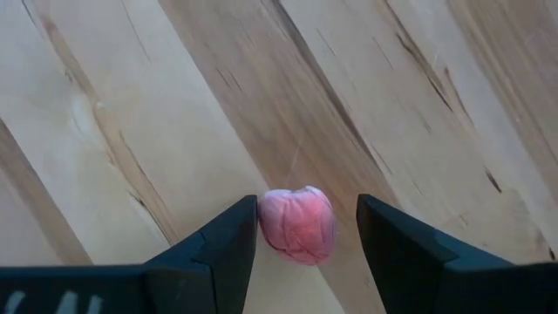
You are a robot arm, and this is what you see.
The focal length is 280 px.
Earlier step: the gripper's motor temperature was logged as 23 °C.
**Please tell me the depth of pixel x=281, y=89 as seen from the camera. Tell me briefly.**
The camera is 118 mm from pixel x=281, y=89.

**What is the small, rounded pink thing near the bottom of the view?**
It looks like a small pink fruit or a model of one, though I can't be sure which kind.

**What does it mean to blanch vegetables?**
Boil briefly, then cool in ice water.

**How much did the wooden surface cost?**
Can't tell from the photo.

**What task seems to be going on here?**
The gripper seems to be picking up or setting down a small object on a wooden surface.

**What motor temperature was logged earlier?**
23 °C

